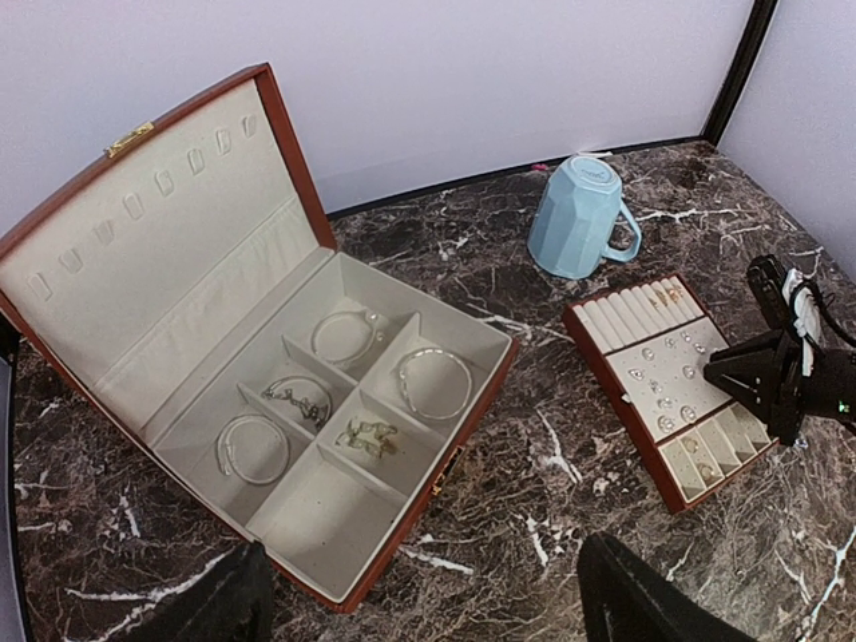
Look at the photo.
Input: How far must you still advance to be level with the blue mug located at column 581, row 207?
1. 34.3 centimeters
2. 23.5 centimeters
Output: 1
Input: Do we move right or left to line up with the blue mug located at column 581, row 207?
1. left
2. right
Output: 2
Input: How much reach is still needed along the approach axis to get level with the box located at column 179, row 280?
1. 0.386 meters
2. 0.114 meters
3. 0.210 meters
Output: 3
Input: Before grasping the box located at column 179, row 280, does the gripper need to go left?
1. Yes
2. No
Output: 1
